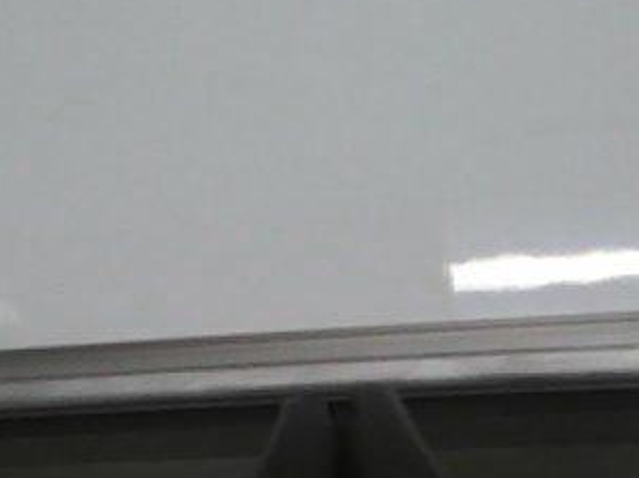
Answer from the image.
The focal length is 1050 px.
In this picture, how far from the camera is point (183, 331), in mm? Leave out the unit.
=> 332
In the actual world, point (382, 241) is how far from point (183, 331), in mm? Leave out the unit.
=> 70
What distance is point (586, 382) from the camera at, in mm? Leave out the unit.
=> 298
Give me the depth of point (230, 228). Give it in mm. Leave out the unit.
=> 330
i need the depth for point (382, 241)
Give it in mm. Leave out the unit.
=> 318
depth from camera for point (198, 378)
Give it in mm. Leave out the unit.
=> 326
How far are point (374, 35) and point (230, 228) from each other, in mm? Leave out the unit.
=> 75
